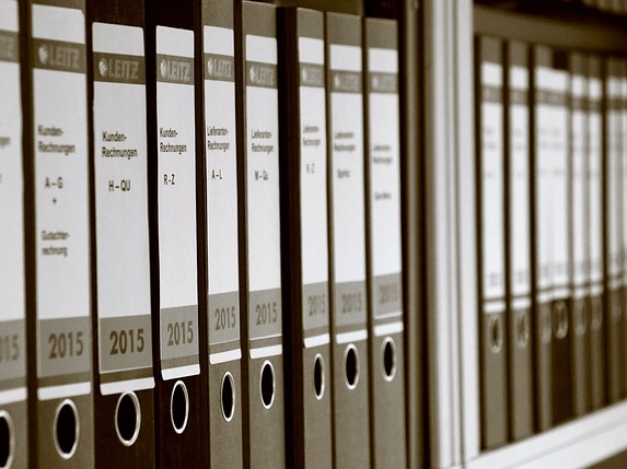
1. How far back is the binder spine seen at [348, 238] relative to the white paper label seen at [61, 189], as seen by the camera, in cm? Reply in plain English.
About 16.6 cm further away.
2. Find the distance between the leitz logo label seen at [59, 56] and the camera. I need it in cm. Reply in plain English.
I'd say 73.9 cm.
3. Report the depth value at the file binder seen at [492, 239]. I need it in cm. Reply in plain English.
That's 104.8 cm.
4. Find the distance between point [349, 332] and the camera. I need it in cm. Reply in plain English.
The depth is 90.7 cm.
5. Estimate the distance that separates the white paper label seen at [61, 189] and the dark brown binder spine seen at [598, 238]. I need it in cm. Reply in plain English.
About 59.5 cm apart.
